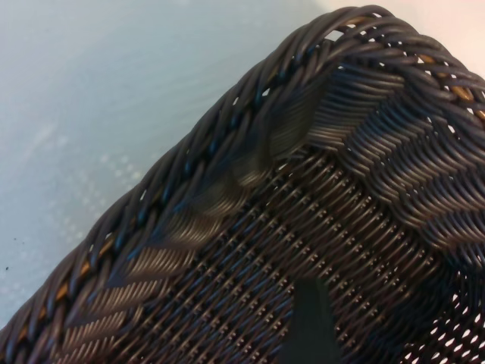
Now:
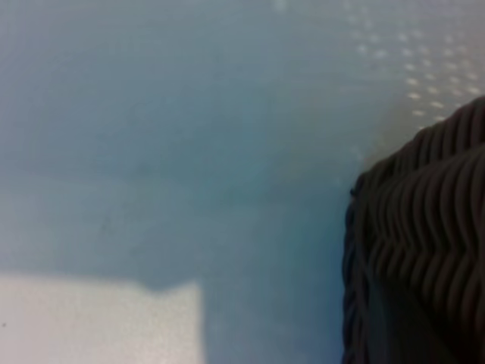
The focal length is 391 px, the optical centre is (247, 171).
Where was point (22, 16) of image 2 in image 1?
out of view
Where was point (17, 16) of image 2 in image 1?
out of view
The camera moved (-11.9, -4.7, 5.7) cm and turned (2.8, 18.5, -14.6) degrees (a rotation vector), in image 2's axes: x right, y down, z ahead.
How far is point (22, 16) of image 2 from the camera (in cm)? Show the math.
Same point in image 1: out of view, so can't triangulate
Depth by eye ≈ 9.7 cm
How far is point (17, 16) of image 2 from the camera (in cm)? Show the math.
Same point in image 1: out of view, so can't triangulate
Depth by eye ≈ 9.6 cm
